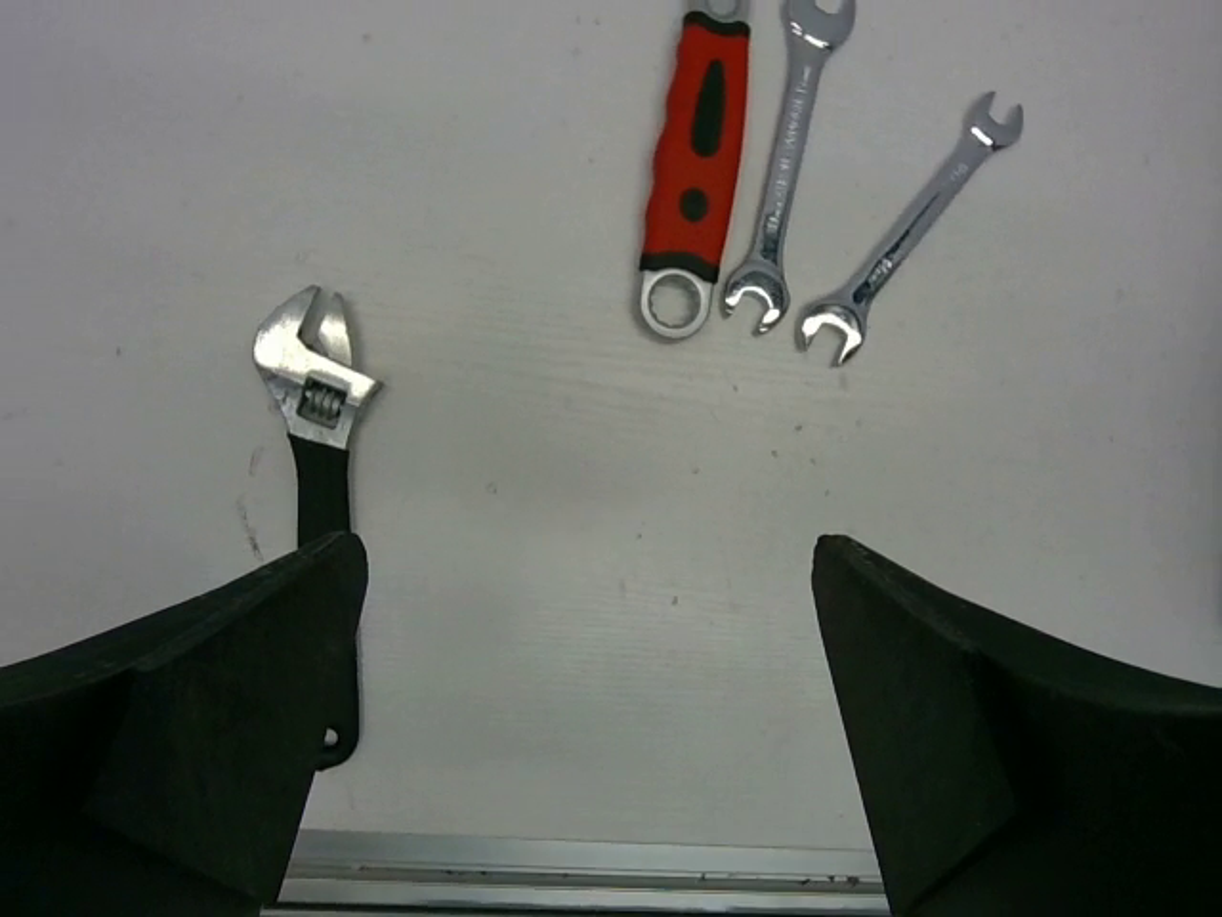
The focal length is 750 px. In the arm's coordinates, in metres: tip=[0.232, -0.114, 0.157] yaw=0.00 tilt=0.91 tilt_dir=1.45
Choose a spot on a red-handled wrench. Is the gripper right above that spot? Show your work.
Red-handled wrench: pixel (692, 153)
Where the gripper would land: (547, 514)
Error right in the picture ≈ 0.058 m
Error up in the picture ≈ 0.146 m
Picture right, in the arm's axes = (cos(yaw), sin(yaw)) = (cos(0.00), sin(0.00)) = (1.000, 0.000)
Picture up, in the arm's axes = (-sin(yaw), cos(yaw)) = (0.000, 1.000)
Move = error right · picture right + error up · picture up = 0.058 · (1.000, 0.000) + 0.146 · (0.000, 1.000) = (0.058, 0.146) m
Goal = tip + move = (0.232, -0.114) + (0.058, 0.146) = (0.290, 0.032) m
Length of the move = √(0.058² + 0.146²) = 0.157 m
Lined up (within 0.02 m)? 0.157 ≥ 0.02, so no
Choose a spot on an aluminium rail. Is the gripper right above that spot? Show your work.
Aluminium rail: pixel (575, 889)
Where the gripper would land: (547, 514)
Error right in the picture ≈ 0.011 m
Error up in the picture ≈ -0.160 m
Picture right, in the arm's axes = (cos(yaw), sin(yaw)) = (cos(0.00), sin(0.00)) = (1.000, 0.000)
Picture up, in the arm's axes = (-sin(yaw), cos(yaw)) = (0.000, 1.000)
Move = error right · picture right + error up · picture up = 0.011 · (1.000, 0.000) + (-0.160) · (0.000, 1.000) = (0.011, -0.160) m
Goal = tip + move = (0.232, -0.114) + (0.011, -0.160) = (0.243, -0.274) m
Length of the move = √(0.011² + (-0.160)²) = 0.160 m
Lined up (within 0.02 m)? 0.160 ≥ 0.02, so no
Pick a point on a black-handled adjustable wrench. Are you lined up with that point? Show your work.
Black-handled adjustable wrench: pixel (316, 390)
Where the gripper would land: (547, 514)
Error right in the picture ≈ -0.089 m
Error up in the picture ≈ 0.049 m
Picture right, in the arm's axes = (cos(yaw), sin(yaw)) = (cos(0.00), sin(0.00)) = (1.000, 0.000)
Picture up, in the arm's axes = (-sin(yaw), cos(yaw)) = (0.000, 1.000)
Move = error right · picture right + error up · picture up = -0.089 · (1.000, 0.000) + 0.049 · (0.000, 1.000) = (-0.089, 0.049) m
Goal = tip + move = (0.232, -0.114) + (-0.089, 0.049) = (0.143, -0.065) m
Length of the move = √((-0.089)² + 0.049²) = 0.102 m
Lined up (within 0.02 m)? 0.102 ≥ 0.02, so no
